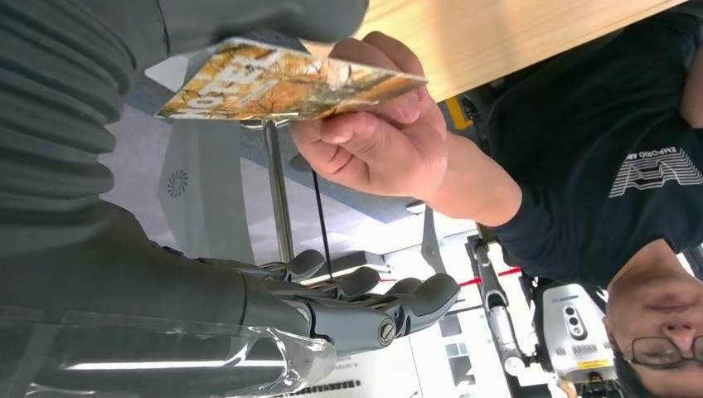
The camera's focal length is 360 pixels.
From the lens, the surface at x=593, y=127 is about 0.64m away.
The camera is separated from the surface at x=489, y=269 by 1.84m.
The direct distance between the surface at x=627, y=289 and the surface at x=288, y=149 works out to 1.93m.
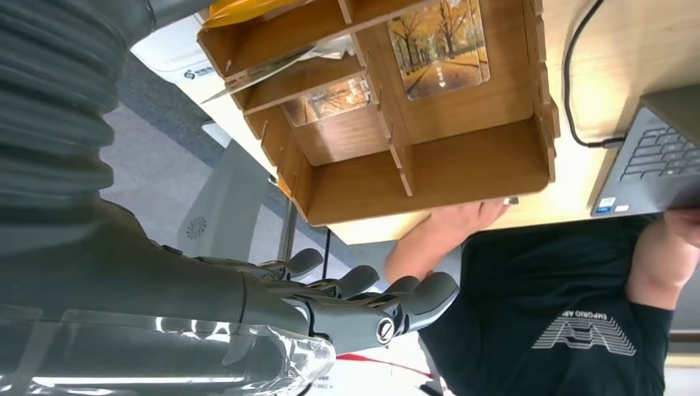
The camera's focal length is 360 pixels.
From the lens, the logo located at x=190, y=74 is about 0.32m away.
The camera is separated from the surface at x=469, y=147 by 0.28m.
The direct distance between the surface at x=436, y=200 and the surface at x=383, y=32 works out to 0.13m.
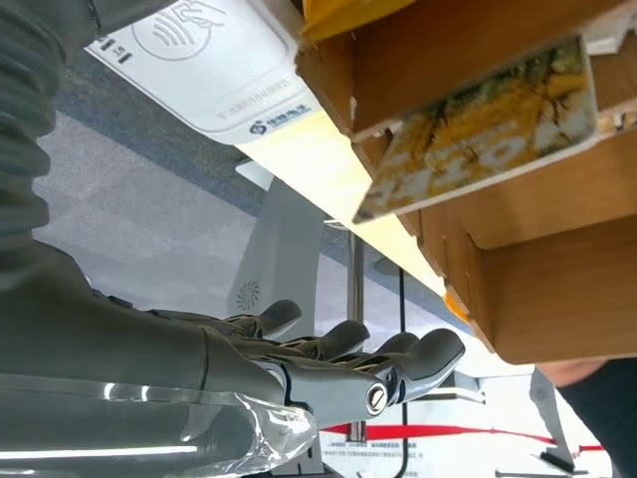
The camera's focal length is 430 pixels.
From the lens, the white card reader located at x=201, y=65 is about 0.19m away.
The camera is separated from the yellow printed card located at x=484, y=128 by 0.10m.
The direct distance between the yellow printed card located at x=484, y=128 and the surface at x=388, y=315 works out to 3.28m.
